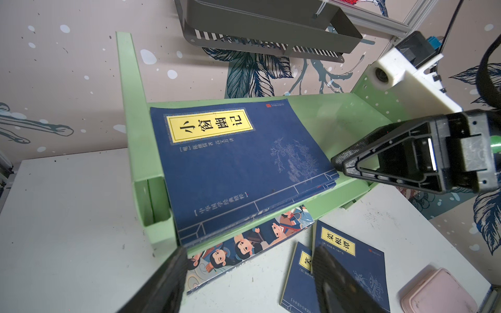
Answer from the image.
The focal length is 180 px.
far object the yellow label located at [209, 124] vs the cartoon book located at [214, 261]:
the cartoon book
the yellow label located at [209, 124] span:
0.091 metres
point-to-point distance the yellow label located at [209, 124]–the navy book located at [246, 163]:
0.058 metres
